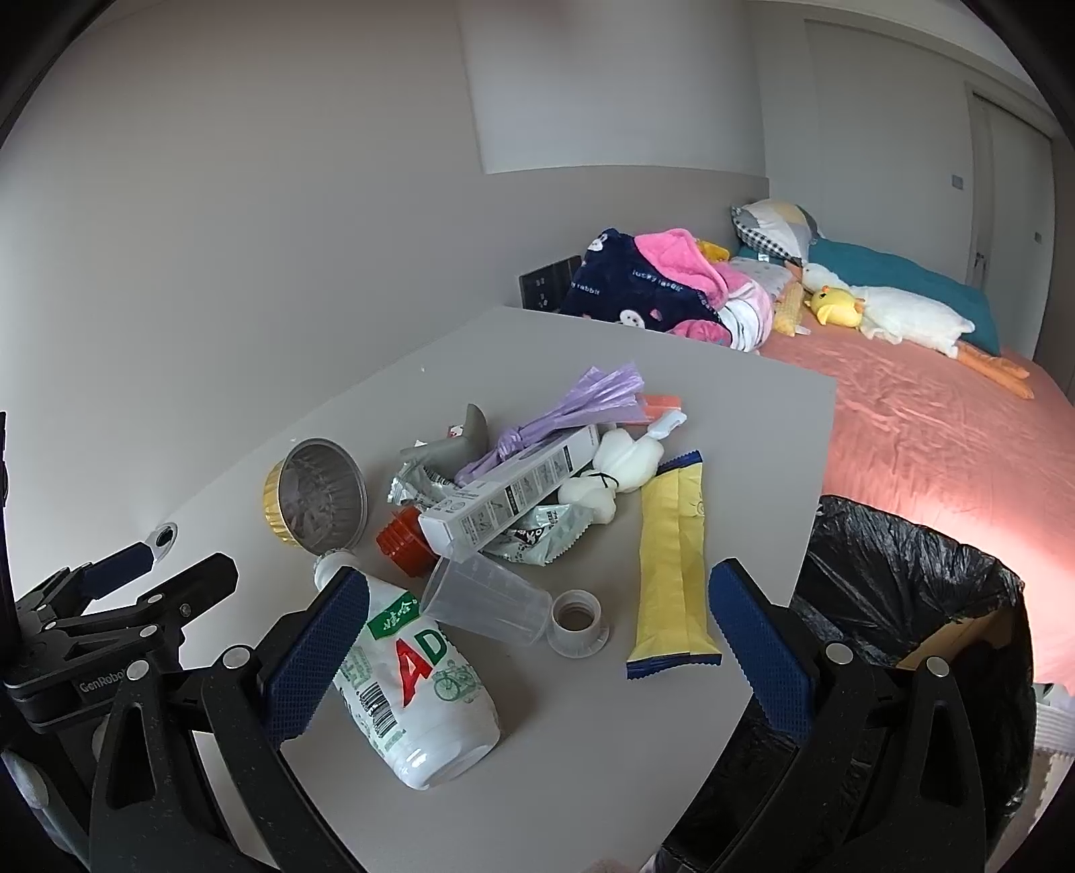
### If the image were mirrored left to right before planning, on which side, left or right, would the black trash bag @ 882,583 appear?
Left

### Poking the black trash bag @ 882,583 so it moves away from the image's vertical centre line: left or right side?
Left

